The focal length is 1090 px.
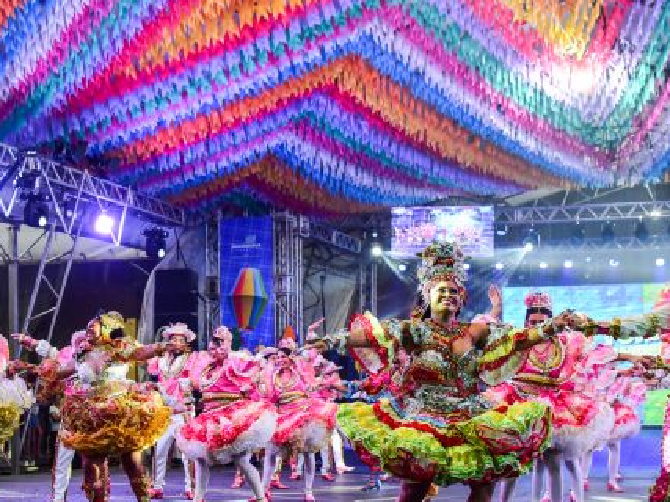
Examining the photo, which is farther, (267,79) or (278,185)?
(278,185)

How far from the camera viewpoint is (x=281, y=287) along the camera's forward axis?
2022 cm

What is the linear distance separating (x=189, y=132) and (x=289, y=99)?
1669mm

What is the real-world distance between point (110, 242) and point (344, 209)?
464cm

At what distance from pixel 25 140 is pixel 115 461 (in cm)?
821

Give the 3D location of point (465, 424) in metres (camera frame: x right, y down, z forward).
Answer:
(0.69, 0.92, 5.77)

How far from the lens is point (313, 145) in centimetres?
1755

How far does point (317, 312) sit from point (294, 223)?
4450mm

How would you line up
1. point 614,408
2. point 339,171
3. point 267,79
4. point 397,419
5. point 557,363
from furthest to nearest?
point 339,171, point 267,79, point 614,408, point 557,363, point 397,419

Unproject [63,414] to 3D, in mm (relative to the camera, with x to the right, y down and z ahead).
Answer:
(-2052, 1238, 8142)

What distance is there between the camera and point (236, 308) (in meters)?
19.6

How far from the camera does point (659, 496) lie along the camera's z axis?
5.74m

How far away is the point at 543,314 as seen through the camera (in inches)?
342

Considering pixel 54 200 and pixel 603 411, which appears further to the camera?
pixel 54 200

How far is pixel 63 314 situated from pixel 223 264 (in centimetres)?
382

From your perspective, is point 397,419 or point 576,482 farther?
point 576,482

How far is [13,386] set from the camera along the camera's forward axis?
7041mm

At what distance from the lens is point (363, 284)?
984 inches

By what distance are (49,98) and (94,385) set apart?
6924 mm

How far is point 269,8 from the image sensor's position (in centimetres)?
1225

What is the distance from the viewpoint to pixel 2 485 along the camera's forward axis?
46.3 ft

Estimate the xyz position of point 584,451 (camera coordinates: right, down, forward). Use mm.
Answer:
(1982, 1592, 8725)

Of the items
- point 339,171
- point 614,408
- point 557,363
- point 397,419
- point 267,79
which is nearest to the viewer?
point 397,419
